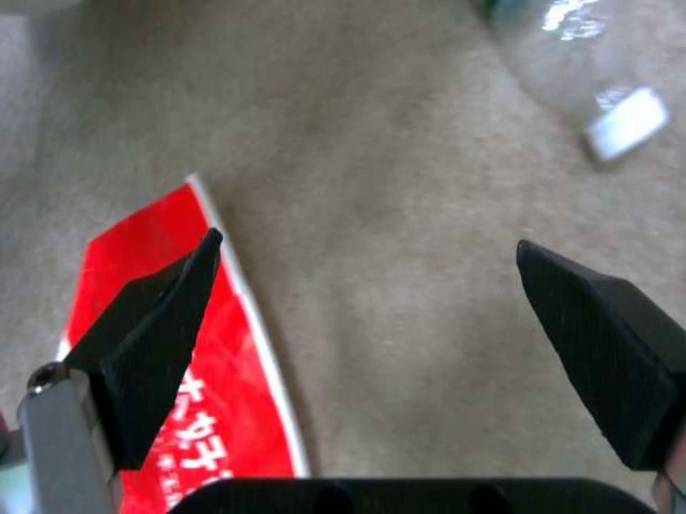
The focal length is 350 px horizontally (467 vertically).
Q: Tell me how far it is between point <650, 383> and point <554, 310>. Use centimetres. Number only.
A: 3.2
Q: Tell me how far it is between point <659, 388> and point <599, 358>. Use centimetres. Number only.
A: 1.6
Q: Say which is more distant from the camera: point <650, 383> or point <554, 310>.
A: point <554, 310>
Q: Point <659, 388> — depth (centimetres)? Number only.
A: 6.8
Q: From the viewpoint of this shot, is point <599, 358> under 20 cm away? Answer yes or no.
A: yes
